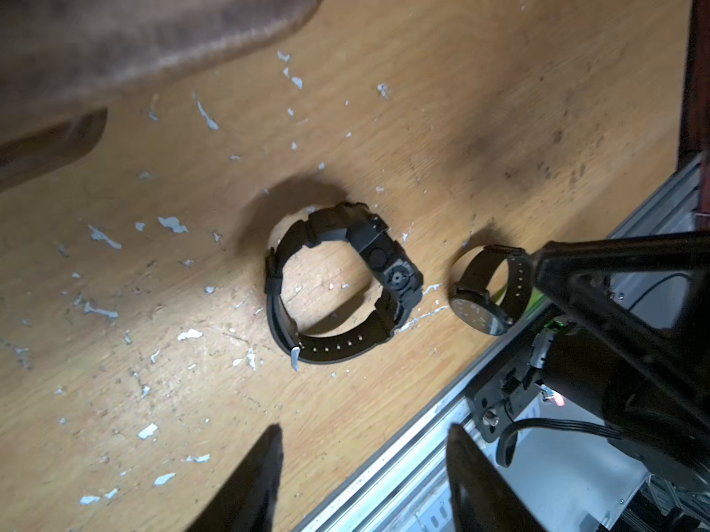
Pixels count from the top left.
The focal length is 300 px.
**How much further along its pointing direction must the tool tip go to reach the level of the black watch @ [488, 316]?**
I'd say 0.10 m.

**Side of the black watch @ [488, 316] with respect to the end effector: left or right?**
Right!

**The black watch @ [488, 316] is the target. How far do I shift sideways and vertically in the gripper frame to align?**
It's 0.09 m right and 0.03 m down.

